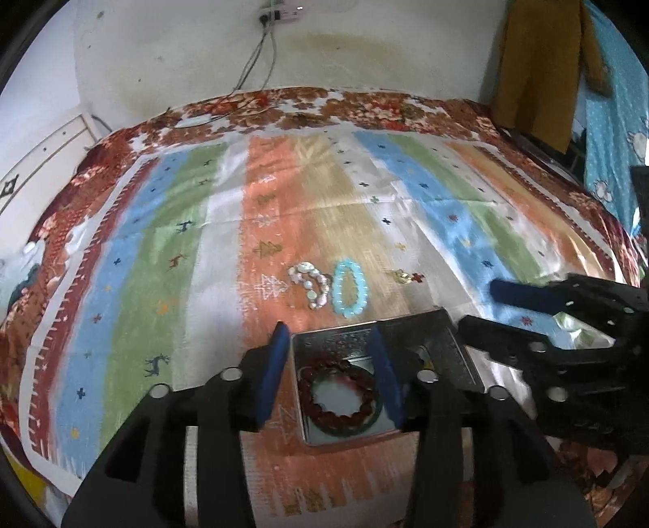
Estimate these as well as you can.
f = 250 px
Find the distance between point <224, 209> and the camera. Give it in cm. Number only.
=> 40.3
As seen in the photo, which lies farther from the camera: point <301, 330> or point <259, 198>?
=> point <259, 198>
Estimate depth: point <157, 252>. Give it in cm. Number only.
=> 32.6
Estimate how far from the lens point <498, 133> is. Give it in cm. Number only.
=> 85.2
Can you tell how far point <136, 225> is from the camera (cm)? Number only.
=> 36.8
